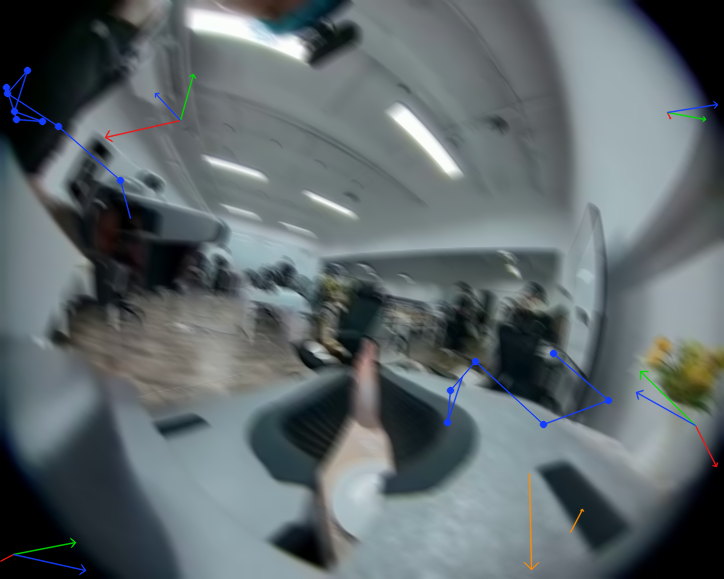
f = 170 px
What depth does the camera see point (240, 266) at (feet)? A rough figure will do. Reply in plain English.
That's 17 ft.
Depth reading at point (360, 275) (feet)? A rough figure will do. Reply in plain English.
About 18 ft from the camera.
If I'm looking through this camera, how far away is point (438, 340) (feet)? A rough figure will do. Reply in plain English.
Estimated at 14 ft.
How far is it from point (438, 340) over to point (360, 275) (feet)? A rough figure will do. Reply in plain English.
My estimate is 10 ft.
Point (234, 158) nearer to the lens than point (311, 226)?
yes
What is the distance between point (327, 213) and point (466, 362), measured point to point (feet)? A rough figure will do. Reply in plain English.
The distance is about 19 ft.
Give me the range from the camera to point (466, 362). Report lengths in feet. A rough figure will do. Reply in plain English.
About 10 ft from the camera.
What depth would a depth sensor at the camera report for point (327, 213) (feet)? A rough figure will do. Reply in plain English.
Point (327, 213) sits about 18 ft away.
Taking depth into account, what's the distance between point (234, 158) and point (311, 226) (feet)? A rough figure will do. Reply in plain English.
That's roughly 10 ft.
